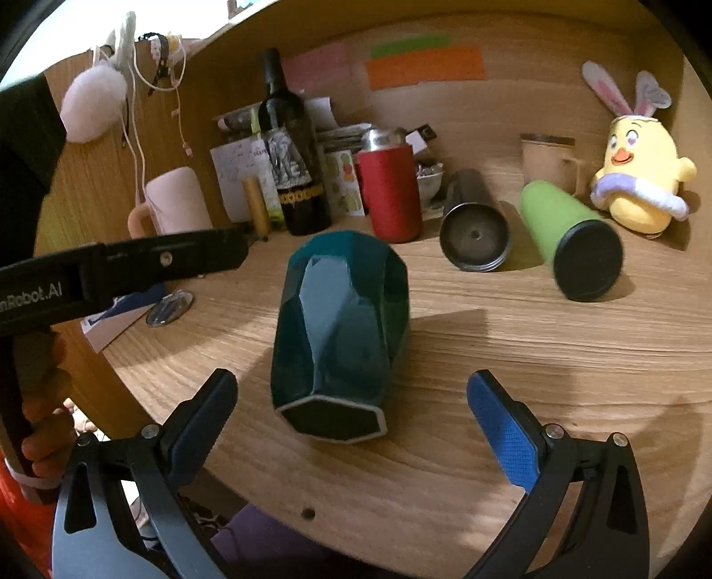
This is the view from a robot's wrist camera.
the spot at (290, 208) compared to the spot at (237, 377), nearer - the spot at (237, 377)
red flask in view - YES
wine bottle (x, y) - (289, 152)
